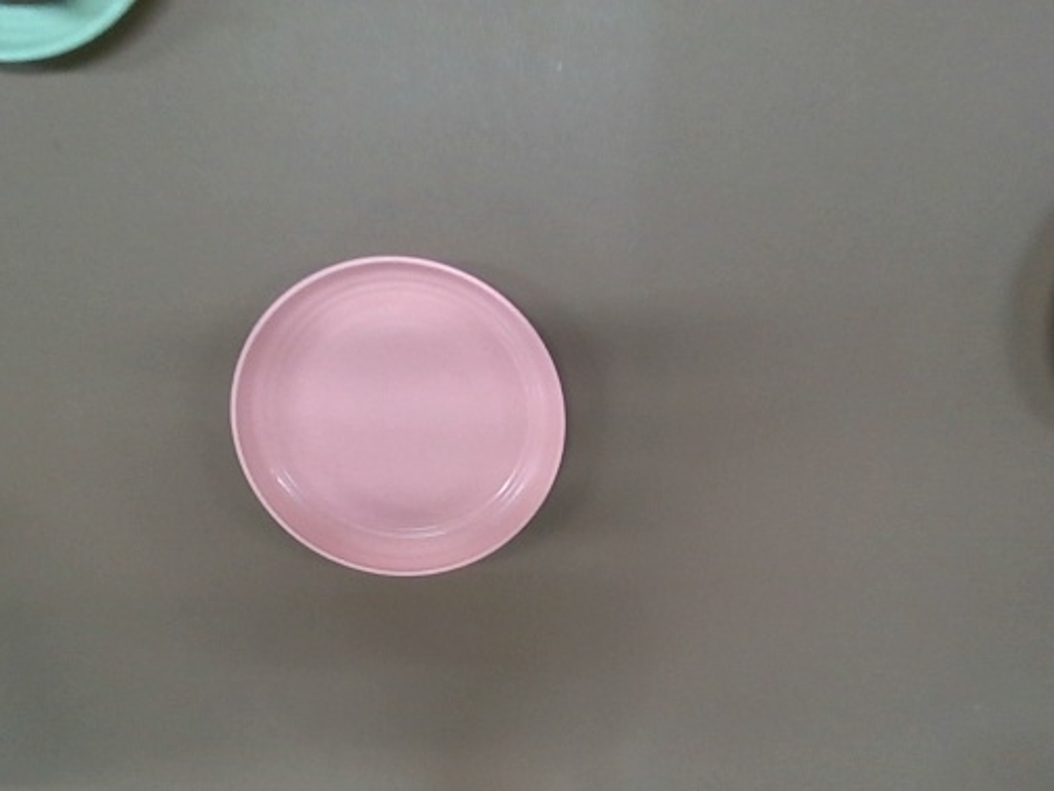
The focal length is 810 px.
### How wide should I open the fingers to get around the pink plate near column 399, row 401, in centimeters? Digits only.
19.6

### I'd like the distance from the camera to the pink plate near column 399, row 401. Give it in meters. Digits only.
0.500

